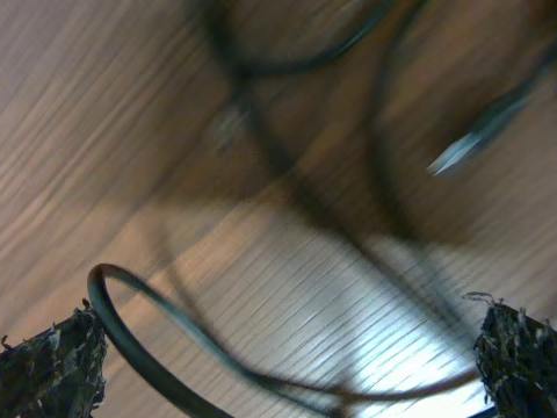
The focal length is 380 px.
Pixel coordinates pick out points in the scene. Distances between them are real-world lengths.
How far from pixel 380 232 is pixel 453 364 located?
0.196 feet

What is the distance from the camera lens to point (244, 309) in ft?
0.541

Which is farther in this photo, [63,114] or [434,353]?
[63,114]

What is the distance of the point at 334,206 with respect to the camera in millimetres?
154

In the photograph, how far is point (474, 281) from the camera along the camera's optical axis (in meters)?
0.144

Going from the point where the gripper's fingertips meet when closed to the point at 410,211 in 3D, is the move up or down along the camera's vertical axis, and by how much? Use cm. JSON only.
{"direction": "up", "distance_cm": 3.3}

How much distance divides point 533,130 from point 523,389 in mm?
101

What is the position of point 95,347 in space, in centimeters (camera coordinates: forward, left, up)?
(9.5, 4.6, -3.5)

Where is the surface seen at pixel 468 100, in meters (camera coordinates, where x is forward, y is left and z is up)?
(0.140, -0.072, 0.041)

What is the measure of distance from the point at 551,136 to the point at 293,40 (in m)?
0.105

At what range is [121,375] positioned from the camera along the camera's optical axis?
180mm

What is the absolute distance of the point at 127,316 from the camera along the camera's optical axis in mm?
177

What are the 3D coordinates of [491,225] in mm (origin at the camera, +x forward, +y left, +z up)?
(142, -81, -6)

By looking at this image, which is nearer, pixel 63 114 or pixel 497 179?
pixel 497 179

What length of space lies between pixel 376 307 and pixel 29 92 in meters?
0.188

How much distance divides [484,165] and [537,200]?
0.075 feet

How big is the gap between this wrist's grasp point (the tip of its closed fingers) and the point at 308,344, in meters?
0.070

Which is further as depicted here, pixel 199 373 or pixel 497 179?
pixel 199 373

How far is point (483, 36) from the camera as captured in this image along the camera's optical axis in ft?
0.453

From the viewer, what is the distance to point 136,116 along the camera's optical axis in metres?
0.170

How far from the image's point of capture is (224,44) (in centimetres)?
15.9

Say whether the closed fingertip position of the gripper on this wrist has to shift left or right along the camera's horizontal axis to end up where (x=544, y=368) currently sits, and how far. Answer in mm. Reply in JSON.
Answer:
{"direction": "right", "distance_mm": 48}

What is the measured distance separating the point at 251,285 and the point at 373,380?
0.064 metres

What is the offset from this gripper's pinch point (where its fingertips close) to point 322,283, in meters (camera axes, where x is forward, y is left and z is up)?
(0.062, -0.017, 0.003)

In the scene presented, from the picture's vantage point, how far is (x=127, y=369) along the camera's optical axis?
18.0cm
